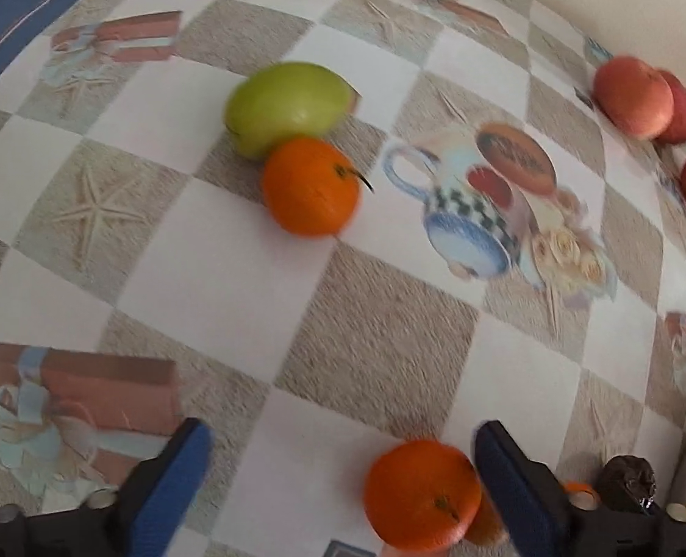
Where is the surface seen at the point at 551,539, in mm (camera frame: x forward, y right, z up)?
(57, 46, -55)

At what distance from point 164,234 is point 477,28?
0.247 meters

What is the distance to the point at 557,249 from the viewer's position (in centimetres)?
16.6

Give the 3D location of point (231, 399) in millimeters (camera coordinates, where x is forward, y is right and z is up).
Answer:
(118, -38, -40)

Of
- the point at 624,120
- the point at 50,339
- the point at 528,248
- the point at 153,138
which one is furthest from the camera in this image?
the point at 624,120

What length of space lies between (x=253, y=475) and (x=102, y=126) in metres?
0.163

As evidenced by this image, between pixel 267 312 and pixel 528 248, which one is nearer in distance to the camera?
pixel 267 312

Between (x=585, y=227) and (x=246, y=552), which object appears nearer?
(x=246, y=552)

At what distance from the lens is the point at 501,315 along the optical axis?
149mm

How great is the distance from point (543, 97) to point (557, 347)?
16.3cm

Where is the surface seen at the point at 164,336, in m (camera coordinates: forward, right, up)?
(0.119, -0.062, -0.019)

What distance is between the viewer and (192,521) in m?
0.100

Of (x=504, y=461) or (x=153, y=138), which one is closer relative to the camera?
(x=504, y=461)

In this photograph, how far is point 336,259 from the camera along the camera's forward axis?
0.463 feet

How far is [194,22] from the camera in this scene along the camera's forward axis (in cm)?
16.5

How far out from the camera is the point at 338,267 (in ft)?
0.460

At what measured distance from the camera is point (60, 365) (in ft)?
0.347

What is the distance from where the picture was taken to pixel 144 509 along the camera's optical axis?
0.194 ft

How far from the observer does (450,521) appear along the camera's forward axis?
0.296ft

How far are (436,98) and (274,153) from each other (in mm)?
106

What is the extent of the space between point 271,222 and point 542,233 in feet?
0.420

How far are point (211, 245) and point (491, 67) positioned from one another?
19.9 centimetres

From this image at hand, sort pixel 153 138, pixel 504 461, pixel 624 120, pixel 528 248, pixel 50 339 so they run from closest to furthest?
pixel 504 461 → pixel 50 339 → pixel 153 138 → pixel 528 248 → pixel 624 120
